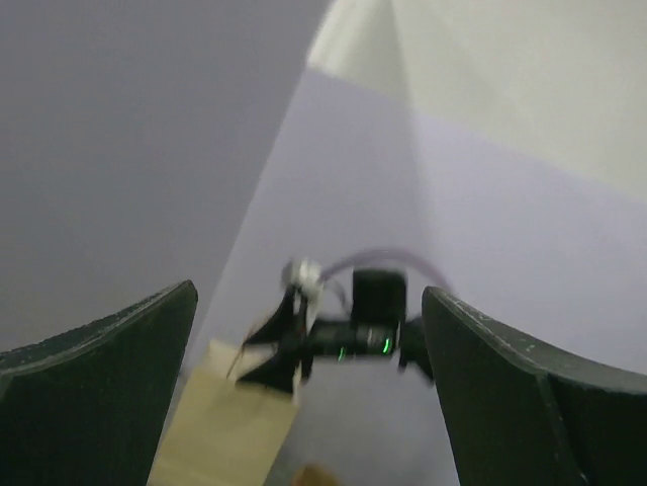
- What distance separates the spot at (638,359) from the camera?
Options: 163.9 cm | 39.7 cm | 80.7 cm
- 80.7 cm
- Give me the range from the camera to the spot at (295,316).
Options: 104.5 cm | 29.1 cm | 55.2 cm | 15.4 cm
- 55.2 cm
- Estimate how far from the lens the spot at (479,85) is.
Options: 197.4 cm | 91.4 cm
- 91.4 cm
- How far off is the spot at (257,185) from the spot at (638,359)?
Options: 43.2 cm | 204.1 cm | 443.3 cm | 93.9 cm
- 93.9 cm
